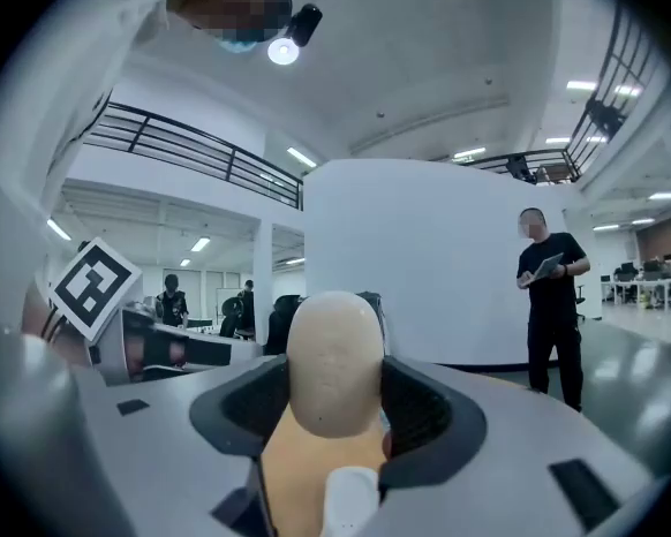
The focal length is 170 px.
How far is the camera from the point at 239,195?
7.424 feet

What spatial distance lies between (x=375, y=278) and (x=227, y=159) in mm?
2958

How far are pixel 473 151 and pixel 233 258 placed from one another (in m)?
8.516

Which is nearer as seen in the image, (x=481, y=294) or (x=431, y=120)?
(x=481, y=294)

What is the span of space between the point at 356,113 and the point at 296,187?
9.661ft

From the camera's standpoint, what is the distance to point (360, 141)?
4812 millimetres

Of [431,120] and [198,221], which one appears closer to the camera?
[198,221]

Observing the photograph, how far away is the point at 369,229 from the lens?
2367 millimetres

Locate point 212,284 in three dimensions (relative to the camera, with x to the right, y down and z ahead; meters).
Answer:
(-4.592, 0.572, 5.765)

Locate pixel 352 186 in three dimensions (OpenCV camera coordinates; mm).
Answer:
(259, -1307, 2600)

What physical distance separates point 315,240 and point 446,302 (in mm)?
2154

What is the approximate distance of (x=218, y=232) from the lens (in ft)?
9.686

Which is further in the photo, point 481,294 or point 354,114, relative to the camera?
point 354,114

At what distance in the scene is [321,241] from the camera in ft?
9.272

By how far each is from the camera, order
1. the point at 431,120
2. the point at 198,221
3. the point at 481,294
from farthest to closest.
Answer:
the point at 431,120 > the point at 198,221 > the point at 481,294

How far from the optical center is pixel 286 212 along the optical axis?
2.861 metres

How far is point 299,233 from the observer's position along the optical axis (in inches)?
122.28

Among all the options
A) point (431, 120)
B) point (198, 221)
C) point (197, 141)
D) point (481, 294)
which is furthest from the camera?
point (431, 120)

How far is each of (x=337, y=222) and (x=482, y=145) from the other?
20.440 feet

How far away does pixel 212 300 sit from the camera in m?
5.674

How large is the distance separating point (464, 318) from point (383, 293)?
101.4 cm

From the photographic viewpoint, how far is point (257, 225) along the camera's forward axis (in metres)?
2.542

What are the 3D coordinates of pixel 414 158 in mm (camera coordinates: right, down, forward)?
(2819, -3985, 5338)
